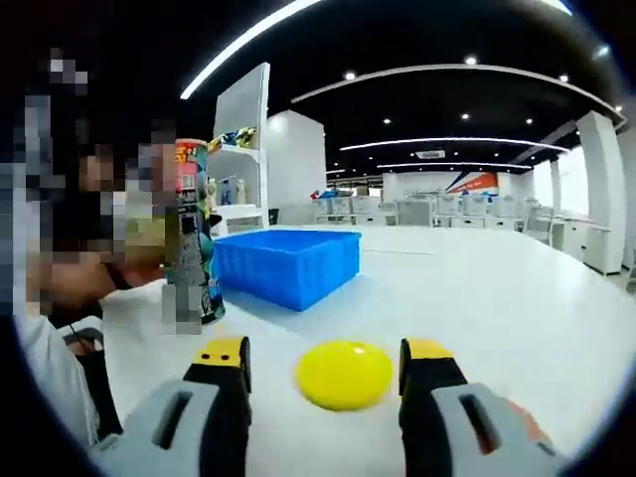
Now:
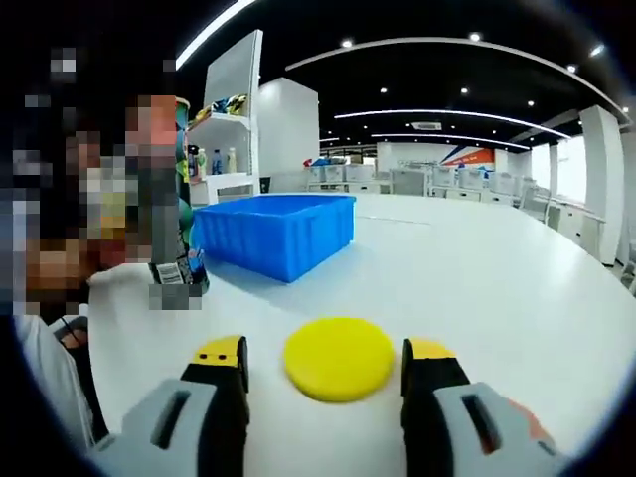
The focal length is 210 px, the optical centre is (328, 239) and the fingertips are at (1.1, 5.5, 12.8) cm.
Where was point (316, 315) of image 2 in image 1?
[326, 339]
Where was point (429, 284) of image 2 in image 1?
[430, 311]
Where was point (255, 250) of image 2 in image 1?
[268, 281]
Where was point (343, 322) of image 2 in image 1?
[351, 344]
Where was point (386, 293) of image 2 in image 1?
[389, 320]
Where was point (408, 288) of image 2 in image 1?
[411, 315]
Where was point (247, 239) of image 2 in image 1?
[261, 271]
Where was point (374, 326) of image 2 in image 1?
[378, 348]
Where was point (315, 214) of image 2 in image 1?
[323, 249]
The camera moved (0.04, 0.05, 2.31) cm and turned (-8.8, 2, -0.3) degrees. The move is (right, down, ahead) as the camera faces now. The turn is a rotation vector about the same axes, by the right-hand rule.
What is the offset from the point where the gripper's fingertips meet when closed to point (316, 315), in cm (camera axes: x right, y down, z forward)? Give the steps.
In image 1: (326, 339)
Lens distortion: too large to triangulate
Depth by eye ~ 16.7 cm
Right of the camera ~ -1.0 cm
Down from the camera ~ 6.4 cm
From the fingertips = (right, down, depth) - fingertips = (-1.0, 6.4, 16.7) - (1.1, 5.5, 12.8) = (-2.1, 0.9, 3.9) cm
Between the fingers? no
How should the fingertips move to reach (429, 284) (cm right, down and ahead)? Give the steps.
In image 1: (430, 311)
Lens distortion: too large to triangulate
Depth by eye ~ 20.0 cm
Right of the camera ~ 10.7 cm
Down from the camera ~ 4.8 cm
From the fingertips = (right, down, depth) - fingertips = (10.7, 4.8, 20.0) - (1.1, 5.5, 12.8) = (9.6, -0.7, 7.2) cm
Between the fingers? no
